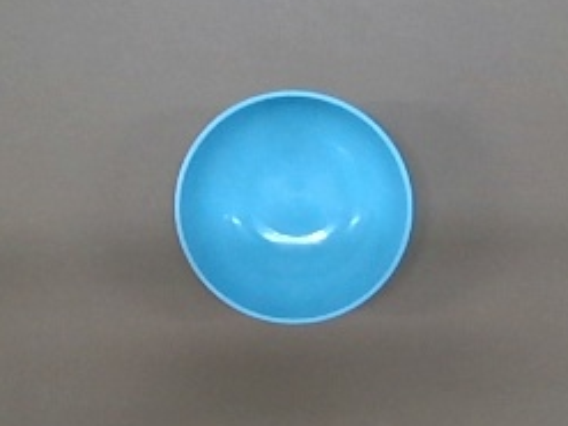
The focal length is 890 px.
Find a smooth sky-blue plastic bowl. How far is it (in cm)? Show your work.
Location: (293, 187)
Endpoints: (242, 102), (347, 312)
Span in pixels = sqrt((347 - 242)^2 + (312 - 102)^2) = 235 px
Physical span ≈ 13.5 cm
Depth = focal length * physical span / span in pixels = 890 * 13.5 / 235 = 51.1 cm
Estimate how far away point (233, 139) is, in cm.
52.1
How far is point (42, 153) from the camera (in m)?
0.563
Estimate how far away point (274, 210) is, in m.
0.547
